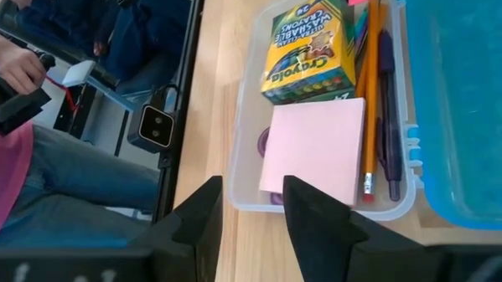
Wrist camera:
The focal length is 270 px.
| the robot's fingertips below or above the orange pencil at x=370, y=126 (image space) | Below |
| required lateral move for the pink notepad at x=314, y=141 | Right |
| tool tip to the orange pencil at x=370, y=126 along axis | 8.7 cm |
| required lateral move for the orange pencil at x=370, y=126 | Right |
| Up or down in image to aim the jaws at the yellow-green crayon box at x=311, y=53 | Up |
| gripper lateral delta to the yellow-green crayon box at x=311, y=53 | 5.4 cm right |
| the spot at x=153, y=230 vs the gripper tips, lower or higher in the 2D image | Lower |
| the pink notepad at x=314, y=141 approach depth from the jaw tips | 10.0 cm |
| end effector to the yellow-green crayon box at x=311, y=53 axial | 13.4 cm |
